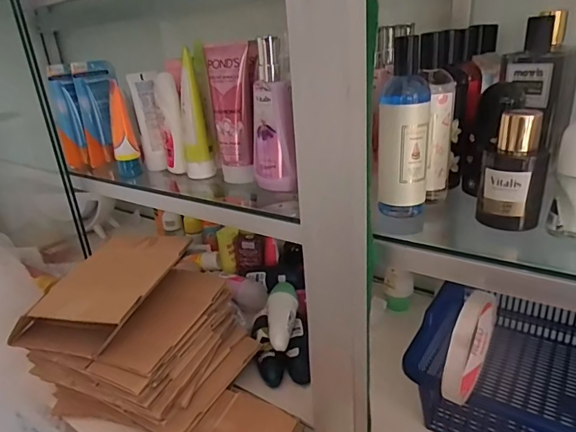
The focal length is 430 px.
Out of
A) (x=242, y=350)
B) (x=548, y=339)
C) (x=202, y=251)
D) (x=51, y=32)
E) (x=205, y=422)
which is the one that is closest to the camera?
(x=205, y=422)

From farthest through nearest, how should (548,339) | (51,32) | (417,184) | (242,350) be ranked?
(51,32)
(548,339)
(242,350)
(417,184)

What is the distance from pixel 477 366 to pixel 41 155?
0.92 metres

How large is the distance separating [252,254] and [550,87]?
1.509 ft

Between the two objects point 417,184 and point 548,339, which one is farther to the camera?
point 548,339

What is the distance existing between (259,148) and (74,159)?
1.163ft

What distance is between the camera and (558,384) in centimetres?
52.9

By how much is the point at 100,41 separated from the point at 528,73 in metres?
1.18

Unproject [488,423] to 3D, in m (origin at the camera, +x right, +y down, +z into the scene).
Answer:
(0.217, 0.226, 0.487)

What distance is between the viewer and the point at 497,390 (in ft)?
1.73

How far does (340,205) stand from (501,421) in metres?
0.32

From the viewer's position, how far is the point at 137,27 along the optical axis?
127.7cm

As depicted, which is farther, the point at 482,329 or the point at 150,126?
the point at 150,126

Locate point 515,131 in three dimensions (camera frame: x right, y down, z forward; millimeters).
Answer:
(173, -64, 343)

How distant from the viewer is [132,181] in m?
0.59

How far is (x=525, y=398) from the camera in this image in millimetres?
515

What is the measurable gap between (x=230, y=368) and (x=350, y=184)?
281mm

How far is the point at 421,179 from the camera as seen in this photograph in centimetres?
38.1

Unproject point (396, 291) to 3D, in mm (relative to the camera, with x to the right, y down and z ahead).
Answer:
(164, 115, 670)

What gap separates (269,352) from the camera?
0.57 m

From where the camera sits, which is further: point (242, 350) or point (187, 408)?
point (242, 350)

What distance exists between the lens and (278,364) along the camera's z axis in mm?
559

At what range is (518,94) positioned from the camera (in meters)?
0.40
